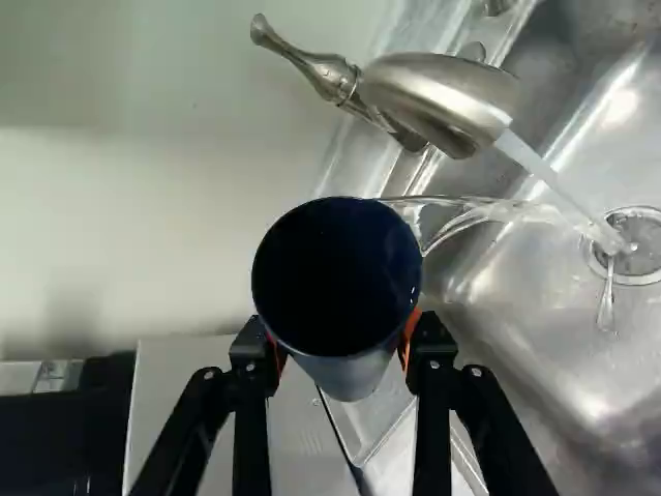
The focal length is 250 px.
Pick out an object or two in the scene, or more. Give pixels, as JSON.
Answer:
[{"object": "dark blue cup", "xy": [340, 285]}, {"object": "drain", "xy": [636, 242]}]

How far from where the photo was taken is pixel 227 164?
402 millimetres

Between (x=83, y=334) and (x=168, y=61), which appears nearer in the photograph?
(x=168, y=61)

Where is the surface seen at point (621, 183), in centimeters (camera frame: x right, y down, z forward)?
(43.1, -9.6, 34.2)

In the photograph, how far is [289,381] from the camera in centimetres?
47.1

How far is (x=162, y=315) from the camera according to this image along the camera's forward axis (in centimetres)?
50.1

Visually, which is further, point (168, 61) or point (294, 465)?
point (294, 465)

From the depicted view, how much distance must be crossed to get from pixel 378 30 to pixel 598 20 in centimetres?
29.3

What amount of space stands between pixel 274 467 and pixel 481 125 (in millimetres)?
463

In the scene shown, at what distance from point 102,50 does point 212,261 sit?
31.7cm

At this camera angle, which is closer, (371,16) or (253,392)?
(253,392)

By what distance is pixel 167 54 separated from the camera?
310 mm

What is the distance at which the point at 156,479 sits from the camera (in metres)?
0.079

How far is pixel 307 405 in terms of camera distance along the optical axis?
44.3 centimetres

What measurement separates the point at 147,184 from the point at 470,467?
55.7 cm

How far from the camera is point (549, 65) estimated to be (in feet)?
1.094

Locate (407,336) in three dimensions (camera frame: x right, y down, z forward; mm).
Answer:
(44, 51, 140)

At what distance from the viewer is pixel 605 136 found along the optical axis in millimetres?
359
